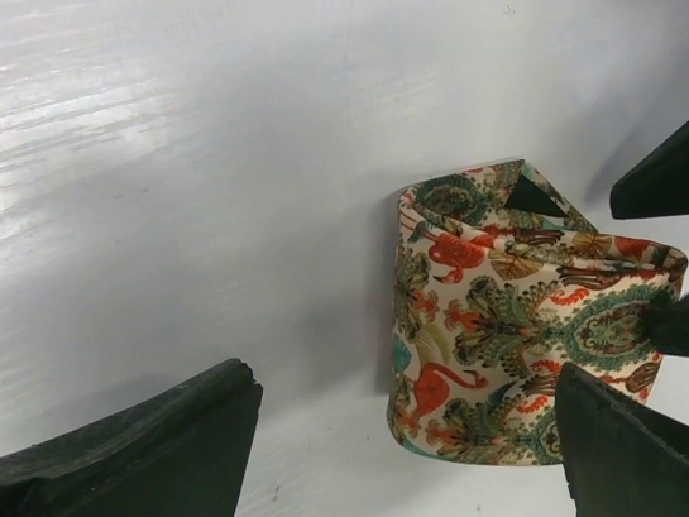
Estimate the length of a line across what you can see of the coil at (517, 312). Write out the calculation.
Real size ≈ 7.3 cm
Endpoints: (394, 307), (641, 318)
Size in pixels = √((641 - 394)² + (318 - 307)²) = 247 px
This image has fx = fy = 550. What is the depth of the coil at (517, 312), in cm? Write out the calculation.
Depth = focal length · real size / size in pixels = 550 · 7.3 / 247 = 16.3 cm
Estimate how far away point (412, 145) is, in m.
0.189
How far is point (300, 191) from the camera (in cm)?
17.3
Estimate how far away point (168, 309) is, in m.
0.160
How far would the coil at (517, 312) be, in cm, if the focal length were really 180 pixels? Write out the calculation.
Depth = focal length · real size / size in pixels = 180 · 7.3 / 247 = 5.3 cm
